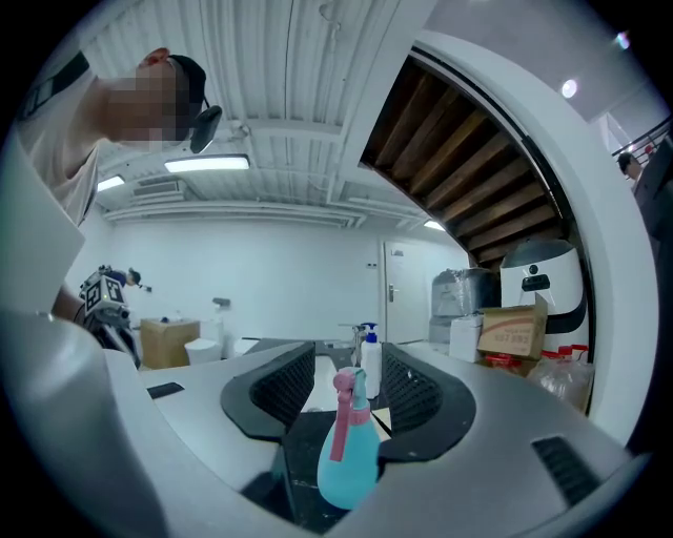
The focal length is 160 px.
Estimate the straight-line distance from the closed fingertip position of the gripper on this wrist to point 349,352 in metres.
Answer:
0.736

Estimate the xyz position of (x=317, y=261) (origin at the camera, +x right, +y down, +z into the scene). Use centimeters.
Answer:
(-47.3, -11.2, 269.4)

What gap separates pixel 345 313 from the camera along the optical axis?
2.626 metres

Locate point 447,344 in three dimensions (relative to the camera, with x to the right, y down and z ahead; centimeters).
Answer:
(83.7, 62.5, 108.9)

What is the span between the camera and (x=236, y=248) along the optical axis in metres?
2.393

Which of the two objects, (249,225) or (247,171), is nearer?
(247,171)

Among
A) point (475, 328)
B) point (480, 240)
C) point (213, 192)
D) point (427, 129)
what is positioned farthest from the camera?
point (213, 192)

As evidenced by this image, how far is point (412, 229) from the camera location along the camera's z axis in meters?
3.333

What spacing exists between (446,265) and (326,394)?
3.869m

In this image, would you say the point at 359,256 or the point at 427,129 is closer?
the point at 427,129

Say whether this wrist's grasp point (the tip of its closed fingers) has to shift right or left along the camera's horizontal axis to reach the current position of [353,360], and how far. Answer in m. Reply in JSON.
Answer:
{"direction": "right", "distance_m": 0.040}

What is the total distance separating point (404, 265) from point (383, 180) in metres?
1.756

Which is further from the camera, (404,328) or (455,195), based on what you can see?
(404,328)

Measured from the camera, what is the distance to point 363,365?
36.6 centimetres

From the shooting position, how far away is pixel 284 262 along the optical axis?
2.557m

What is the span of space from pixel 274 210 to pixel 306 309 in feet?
5.497

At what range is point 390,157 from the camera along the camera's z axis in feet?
5.116

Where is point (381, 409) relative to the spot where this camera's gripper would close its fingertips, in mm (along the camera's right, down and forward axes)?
(89, 265, 175)

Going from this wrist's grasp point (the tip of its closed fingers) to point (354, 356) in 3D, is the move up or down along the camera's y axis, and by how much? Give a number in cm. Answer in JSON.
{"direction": "down", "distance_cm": 26.1}

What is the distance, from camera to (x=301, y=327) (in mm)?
2411

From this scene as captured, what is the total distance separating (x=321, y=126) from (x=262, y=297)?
8.061ft

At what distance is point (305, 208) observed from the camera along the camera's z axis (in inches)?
93.07

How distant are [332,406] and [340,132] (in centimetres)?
200.8

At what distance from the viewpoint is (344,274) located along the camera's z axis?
9.057 feet

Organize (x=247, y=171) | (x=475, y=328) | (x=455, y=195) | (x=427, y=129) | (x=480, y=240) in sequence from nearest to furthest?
(x=475, y=328)
(x=427, y=129)
(x=455, y=195)
(x=480, y=240)
(x=247, y=171)

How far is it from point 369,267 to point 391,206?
1.139 meters

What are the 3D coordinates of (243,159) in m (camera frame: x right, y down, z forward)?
(-1.090, -1.171, 1.343)
